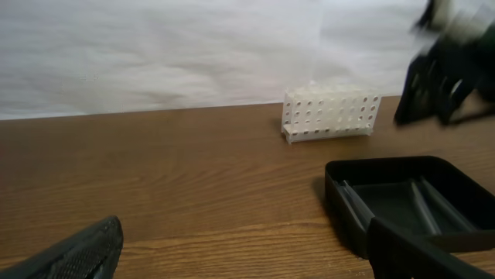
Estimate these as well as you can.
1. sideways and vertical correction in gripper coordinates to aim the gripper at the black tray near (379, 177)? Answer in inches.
Go 7.5in to the right and 5.6in down.
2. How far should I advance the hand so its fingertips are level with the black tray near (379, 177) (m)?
Something like 0.251m.
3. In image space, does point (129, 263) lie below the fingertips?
Yes.
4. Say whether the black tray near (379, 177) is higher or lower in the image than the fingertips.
In the image, the black tray near (379, 177) appears higher than the fingertips.
